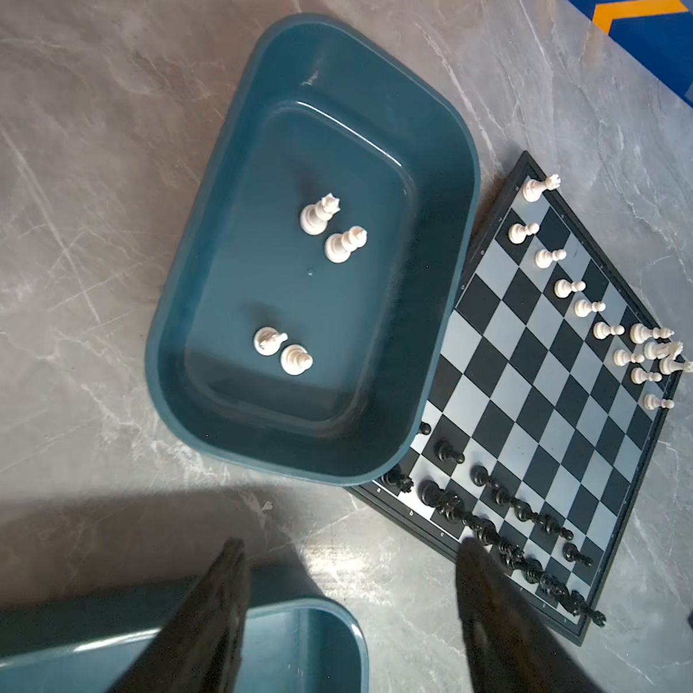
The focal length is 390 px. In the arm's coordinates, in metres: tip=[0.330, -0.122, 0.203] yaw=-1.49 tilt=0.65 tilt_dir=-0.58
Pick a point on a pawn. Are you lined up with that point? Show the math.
Pawn: pixel (346, 241)
Going straight down, the gripper lands at: (251, 450)
Offset right in the image ≈ 0.070 m
Offset up in the image ≈ 0.121 m
Image right, in the arm's axes = (cos(yaw), sin(yaw)) = (cos(-1.49), sin(-1.49)) = (0.081, -0.997)
Image up, in the arm's axes = (-sin(yaw), cos(yaw)) = (0.997, 0.081)
Move = offset right · image right + offset up · image up = 0.070 · (0.081, -0.997) + 0.121 · (0.997, 0.081) = (0.126, -0.060) m
Goal = tip + move = (0.330, -0.122) + (0.126, -0.060) = (0.456, -0.182) m
Length of the move = √(0.126² + (-0.060)²) = 0.140 m
Lined up (within 0.02 m)? 0.140 ≥ 0.02, so no
